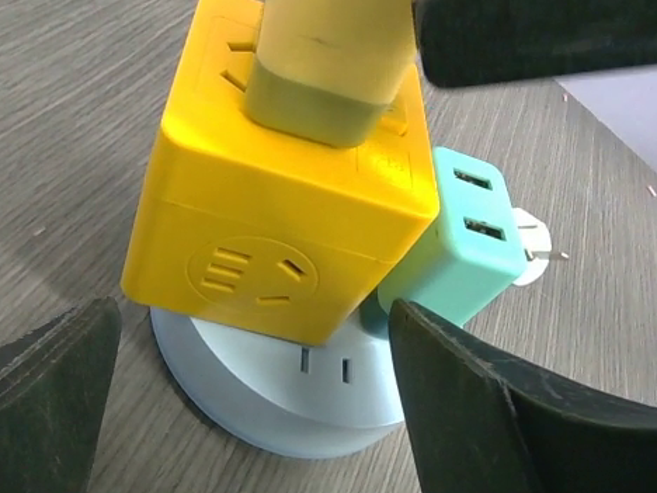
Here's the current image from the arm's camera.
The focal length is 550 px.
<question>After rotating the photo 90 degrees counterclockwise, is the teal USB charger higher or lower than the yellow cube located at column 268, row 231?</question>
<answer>higher</answer>
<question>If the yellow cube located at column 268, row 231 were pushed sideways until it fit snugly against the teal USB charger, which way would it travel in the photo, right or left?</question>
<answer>right</answer>
